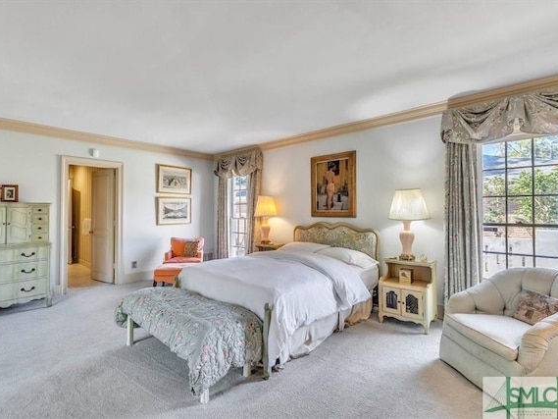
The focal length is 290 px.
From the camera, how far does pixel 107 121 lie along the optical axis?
4.07 m

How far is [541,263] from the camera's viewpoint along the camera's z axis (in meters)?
3.07

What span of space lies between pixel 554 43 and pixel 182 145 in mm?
5134

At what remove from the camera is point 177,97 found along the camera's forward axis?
128 inches

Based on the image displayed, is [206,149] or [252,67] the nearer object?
[252,67]

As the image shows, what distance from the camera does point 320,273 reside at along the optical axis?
3108 millimetres

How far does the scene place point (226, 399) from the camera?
206cm

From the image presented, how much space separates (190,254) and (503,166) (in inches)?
183

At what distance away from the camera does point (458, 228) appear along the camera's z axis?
132 inches

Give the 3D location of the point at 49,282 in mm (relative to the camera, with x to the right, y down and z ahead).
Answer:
(-3166, 1000, 3941)

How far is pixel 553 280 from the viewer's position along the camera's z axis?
98.8 inches

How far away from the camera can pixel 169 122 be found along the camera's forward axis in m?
4.13

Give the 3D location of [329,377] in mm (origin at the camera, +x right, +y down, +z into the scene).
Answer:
(404, 1340, 2358)

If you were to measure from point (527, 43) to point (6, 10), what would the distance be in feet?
12.1

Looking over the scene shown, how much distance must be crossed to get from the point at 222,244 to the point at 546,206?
503 centimetres

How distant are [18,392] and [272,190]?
4127 millimetres

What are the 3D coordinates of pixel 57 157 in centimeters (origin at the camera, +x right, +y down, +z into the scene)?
(-345, -81, 445)

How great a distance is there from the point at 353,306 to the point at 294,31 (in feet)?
9.37

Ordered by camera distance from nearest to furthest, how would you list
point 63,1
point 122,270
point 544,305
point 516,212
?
point 63,1 → point 544,305 → point 516,212 → point 122,270

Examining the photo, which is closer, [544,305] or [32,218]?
[544,305]

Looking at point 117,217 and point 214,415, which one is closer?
point 214,415

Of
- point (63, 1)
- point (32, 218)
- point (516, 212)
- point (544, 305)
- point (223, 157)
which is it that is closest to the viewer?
point (63, 1)

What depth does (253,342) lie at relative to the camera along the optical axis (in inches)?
89.8
